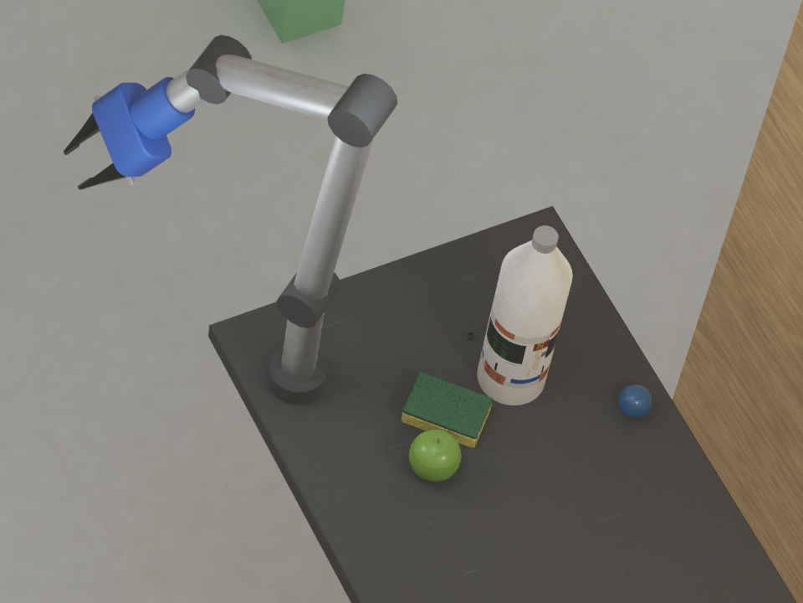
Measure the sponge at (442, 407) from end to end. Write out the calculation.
Physical size ~ 10.0 cm
Opposite edges: (409, 395), (483, 423)
Size in the image = sqrt((483 - 409)**2 + (423 - 395)**2) = 79 px
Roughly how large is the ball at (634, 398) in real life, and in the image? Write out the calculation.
Physical size ~ 4.2 cm
Opposite edges: (634, 384), (634, 418)
Size in the image = 418 - 384 = 34 px
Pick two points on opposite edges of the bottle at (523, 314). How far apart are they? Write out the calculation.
Physical size ~ 8.5 cm
Opposite edges: (492, 306), (559, 323)
Size in the image = sqrt((559 - 492)**2 + (323 - 306)**2) = 69 px
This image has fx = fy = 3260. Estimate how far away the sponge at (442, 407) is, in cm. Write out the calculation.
Depth = focal length * physical size / size in the image = 3260 * 10.0 / 79 = 412.7 cm
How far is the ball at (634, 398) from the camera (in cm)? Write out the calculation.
Depth = focal length * physical size / size in the image = 3260 * 4.2 / 34 = 402.7 cm
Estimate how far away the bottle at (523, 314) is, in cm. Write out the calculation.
Depth = focal length * physical size / size in the image = 3260 * 8.5 / 69 = 401.6 cm
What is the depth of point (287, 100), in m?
3.728
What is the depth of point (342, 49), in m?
5.475
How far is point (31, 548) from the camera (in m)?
4.876
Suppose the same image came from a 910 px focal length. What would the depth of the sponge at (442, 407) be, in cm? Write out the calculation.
Depth = focal length * physical size / size in the image = 910 * 10.0 / 79 = 115.2 cm
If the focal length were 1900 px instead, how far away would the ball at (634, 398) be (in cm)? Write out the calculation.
Depth = focal length * physical size / size in the image = 1900 * 4.2 / 34 = 234.7 cm
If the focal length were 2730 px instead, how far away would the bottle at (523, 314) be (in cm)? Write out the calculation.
Depth = focal length * physical size / size in the image = 2730 * 8.5 / 69 = 336.3 cm
